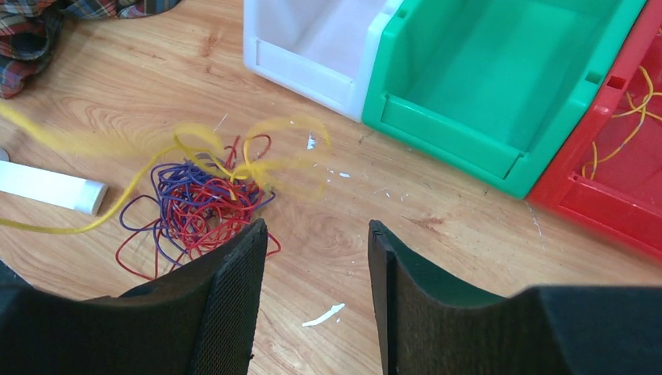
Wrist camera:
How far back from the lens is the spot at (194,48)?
36.1 cm
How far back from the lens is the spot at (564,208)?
20.0 cm
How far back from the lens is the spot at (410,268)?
9.3 cm
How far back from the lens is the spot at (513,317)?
3.8 cm
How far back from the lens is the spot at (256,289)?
12.3 cm
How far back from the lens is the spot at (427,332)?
5.8 cm
